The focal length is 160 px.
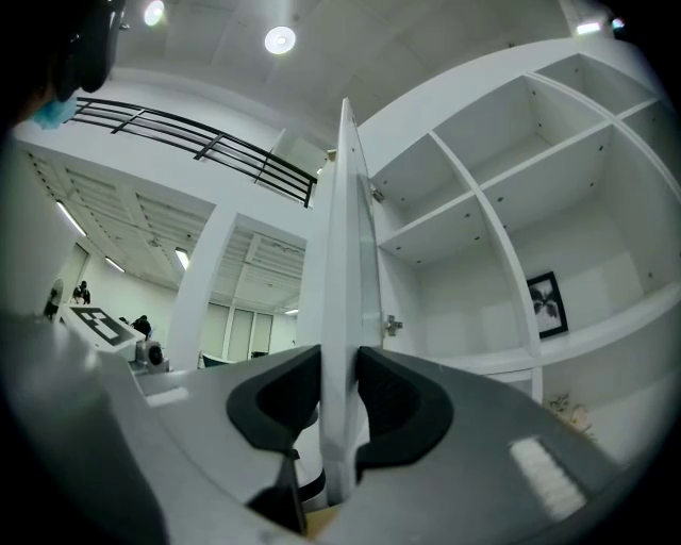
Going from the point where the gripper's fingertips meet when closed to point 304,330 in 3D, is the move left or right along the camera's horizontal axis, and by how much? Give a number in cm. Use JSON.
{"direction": "left", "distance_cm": 28.8}

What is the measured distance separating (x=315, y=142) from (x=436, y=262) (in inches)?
138.97

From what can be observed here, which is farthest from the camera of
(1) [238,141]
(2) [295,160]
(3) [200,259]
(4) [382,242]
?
(2) [295,160]

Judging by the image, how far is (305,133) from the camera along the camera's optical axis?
8.511ft

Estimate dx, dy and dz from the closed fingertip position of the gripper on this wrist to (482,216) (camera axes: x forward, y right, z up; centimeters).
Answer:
(18.4, 32.9, 17.3)

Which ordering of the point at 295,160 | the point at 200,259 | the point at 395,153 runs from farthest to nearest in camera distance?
the point at 295,160 → the point at 200,259 → the point at 395,153

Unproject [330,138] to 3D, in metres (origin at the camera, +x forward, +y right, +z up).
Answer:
(2.799, -0.255, 2.706)

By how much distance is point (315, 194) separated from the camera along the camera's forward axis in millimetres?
2028

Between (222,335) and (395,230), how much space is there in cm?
633.1

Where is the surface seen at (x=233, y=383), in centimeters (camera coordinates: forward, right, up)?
(4.7, -4.2, -4.5)

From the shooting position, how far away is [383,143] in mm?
1030

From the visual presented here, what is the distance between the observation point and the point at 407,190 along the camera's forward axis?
0.59 metres

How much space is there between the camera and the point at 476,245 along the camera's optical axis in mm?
398

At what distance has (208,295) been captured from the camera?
3.340 feet

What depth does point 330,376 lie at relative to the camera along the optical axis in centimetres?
9.0

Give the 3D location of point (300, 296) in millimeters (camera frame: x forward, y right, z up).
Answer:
(1434, -386, -253)

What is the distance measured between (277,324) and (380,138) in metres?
6.56

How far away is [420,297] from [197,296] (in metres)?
1.36

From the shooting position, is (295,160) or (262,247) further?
(295,160)

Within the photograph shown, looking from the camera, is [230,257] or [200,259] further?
[230,257]

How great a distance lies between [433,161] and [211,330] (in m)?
6.58

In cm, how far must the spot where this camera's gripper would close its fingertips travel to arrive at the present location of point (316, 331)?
102.0

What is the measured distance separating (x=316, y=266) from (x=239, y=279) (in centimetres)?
241.3

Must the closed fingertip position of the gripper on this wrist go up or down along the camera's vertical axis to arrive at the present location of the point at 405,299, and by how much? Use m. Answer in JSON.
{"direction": "down", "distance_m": 0.035}

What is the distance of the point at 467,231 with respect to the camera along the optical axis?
351mm

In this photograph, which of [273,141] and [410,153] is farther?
[273,141]

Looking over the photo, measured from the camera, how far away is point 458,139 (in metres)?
0.38
